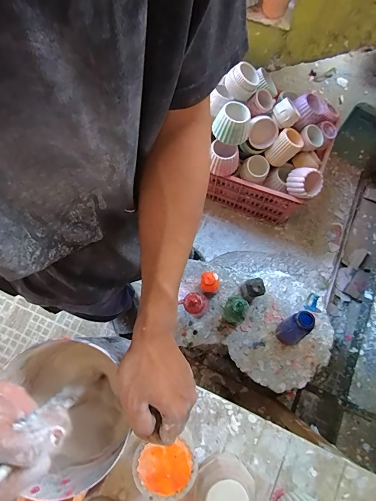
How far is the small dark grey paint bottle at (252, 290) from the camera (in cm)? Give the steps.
Opposite edges: (241, 297), (263, 281)
Real size ~ 7.8 cm
Size in pixels = sqrt((263 - 241)**2 + (297 - 281)**2) = 27 px
Focal length ~ 310 px
Distance = focal length * real size / size in pixels = 310 * 7.8 / 27 = 89.6 cm
